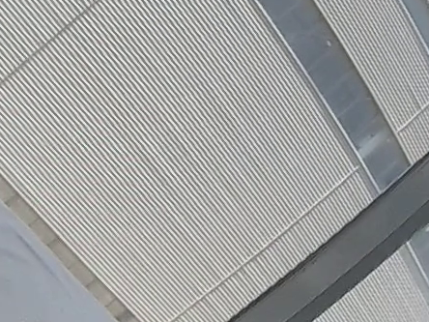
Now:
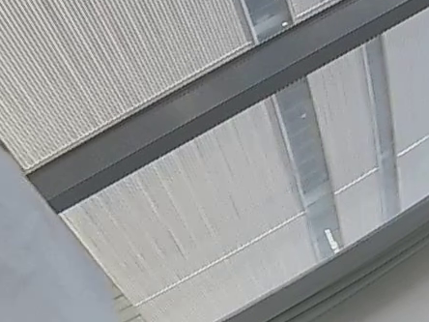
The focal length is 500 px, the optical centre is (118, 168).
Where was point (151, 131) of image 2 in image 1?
[288, 301]
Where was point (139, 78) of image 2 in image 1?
[268, 251]
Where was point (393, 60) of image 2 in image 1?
out of view
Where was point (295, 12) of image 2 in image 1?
[406, 153]
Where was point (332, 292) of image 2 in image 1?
out of view
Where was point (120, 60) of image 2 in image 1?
[247, 238]
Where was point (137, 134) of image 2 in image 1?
[276, 307]
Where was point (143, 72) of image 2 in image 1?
[271, 244]
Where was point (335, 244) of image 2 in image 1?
out of view
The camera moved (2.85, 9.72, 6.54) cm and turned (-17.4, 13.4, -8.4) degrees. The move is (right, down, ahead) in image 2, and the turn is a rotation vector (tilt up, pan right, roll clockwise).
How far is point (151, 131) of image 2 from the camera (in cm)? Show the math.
Match in image 1: (288, 301)
Lens distortion: too large to triangulate
Estimated depth: about 148.7 cm
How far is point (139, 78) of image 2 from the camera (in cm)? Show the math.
Match in image 1: (268, 251)
Lens distortion: too large to triangulate
Estimated depth: about 149.3 cm
